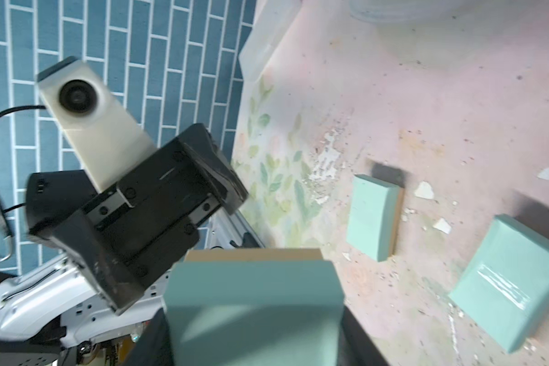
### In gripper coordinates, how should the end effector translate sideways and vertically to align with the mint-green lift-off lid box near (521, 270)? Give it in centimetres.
20cm to the right and 9cm down

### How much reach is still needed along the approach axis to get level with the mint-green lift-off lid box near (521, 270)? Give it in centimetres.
approximately 10cm

